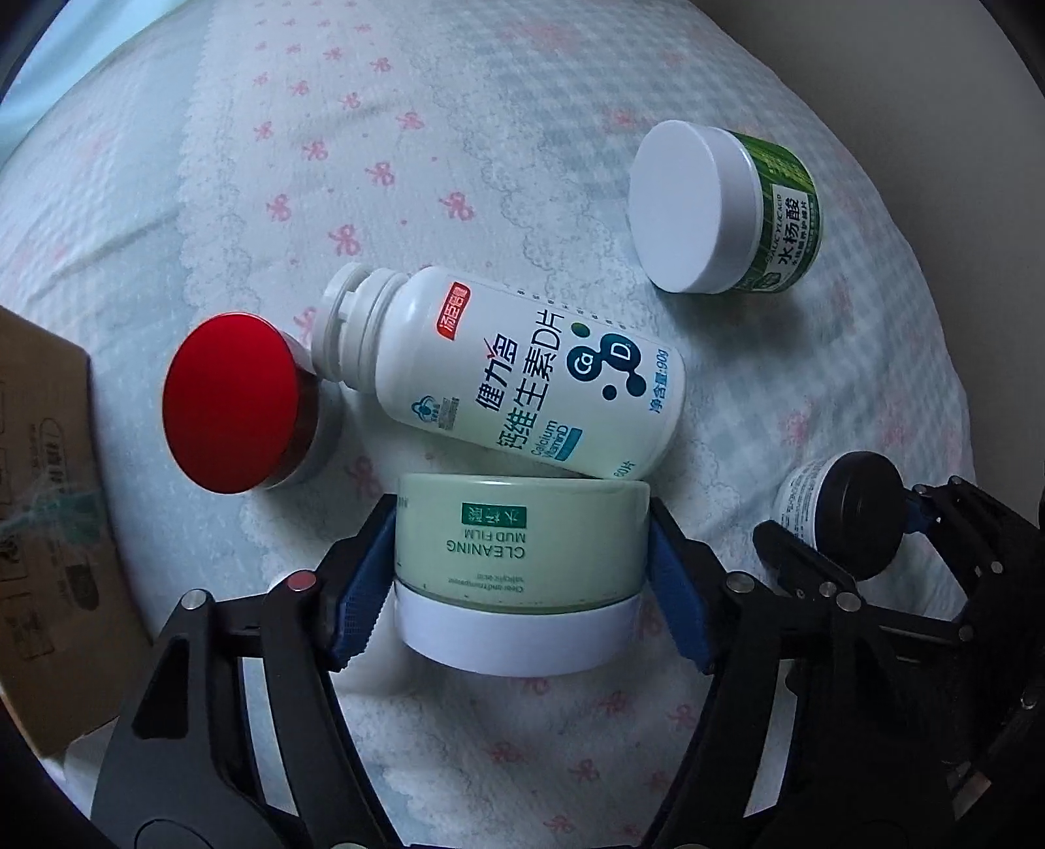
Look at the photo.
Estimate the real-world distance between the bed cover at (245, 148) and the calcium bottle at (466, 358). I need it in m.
0.175 m

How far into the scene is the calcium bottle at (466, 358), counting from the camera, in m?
It's 0.095 m away.

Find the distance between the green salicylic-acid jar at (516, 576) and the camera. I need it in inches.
The depth is 2.9 in.

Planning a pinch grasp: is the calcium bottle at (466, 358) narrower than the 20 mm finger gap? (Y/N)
N.

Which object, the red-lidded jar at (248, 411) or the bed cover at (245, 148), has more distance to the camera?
The farther one is the bed cover.

